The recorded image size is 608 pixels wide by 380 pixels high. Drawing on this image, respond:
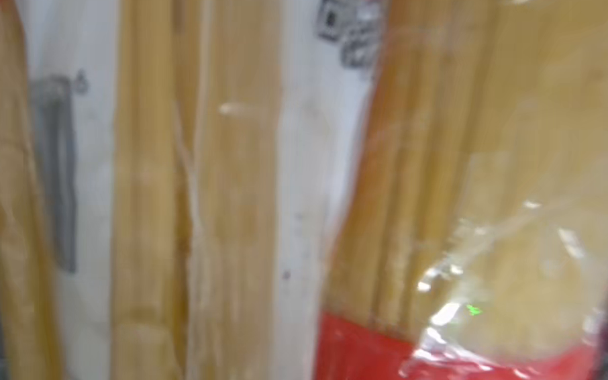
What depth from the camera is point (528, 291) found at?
89mm

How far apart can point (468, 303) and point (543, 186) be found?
2.1 cm

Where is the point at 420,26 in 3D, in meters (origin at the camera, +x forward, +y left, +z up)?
(0.083, -0.017, 0.024)

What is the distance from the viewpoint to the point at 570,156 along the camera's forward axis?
8.9 centimetres

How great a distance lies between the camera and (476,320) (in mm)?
86

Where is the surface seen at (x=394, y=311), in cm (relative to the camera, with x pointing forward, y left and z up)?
(8.4, -1.5, -2.0)

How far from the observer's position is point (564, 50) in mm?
87

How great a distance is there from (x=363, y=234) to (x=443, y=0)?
36 millimetres

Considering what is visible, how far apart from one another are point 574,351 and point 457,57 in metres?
0.05

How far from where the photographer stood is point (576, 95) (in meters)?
0.09

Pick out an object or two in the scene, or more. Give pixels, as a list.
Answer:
- narrow red-ended bag (178, 290)

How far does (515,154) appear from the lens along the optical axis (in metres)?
0.09

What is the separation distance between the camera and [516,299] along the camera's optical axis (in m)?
0.09

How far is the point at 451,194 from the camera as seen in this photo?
0.274 feet
